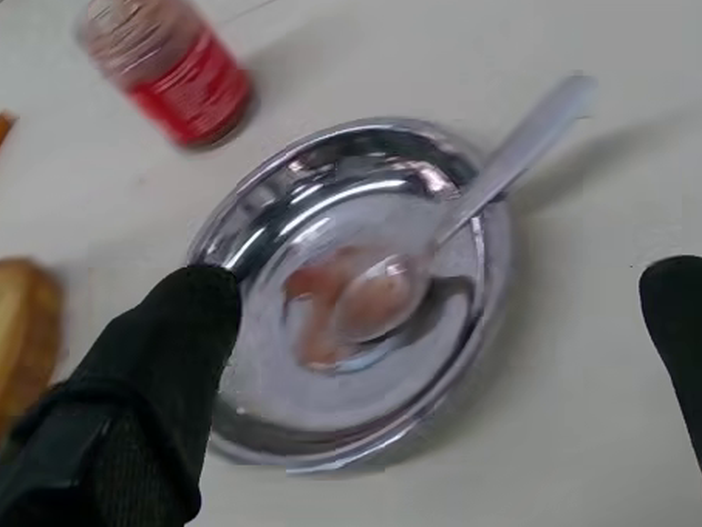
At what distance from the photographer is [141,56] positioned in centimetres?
29.4

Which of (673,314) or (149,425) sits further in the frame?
(673,314)

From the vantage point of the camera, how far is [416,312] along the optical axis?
21.9 cm

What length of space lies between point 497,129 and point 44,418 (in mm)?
215

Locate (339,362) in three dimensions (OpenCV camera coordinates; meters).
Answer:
(-0.004, 0.036, 0.224)

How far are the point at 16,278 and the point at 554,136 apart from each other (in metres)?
0.268

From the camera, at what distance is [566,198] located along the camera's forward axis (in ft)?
0.700

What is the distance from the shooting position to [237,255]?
0.873 ft

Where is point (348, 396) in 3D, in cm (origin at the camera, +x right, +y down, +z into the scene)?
(-0.1, 4.5, 20.8)

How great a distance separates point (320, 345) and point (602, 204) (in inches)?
4.48

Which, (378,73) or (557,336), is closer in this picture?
(557,336)

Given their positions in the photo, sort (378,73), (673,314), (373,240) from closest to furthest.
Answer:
(673,314), (373,240), (378,73)

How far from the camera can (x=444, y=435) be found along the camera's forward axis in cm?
19.4

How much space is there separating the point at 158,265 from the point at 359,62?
145 millimetres

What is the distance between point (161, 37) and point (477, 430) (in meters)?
0.231

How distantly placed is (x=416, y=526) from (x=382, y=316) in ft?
0.241

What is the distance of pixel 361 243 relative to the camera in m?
0.249

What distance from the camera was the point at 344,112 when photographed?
300mm

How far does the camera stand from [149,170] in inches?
13.93

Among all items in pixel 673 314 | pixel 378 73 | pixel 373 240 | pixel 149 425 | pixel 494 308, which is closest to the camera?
pixel 149 425

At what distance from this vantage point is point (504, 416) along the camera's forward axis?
0.186 metres

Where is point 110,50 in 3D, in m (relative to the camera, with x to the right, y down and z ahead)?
(-0.115, -0.102, 0.292)
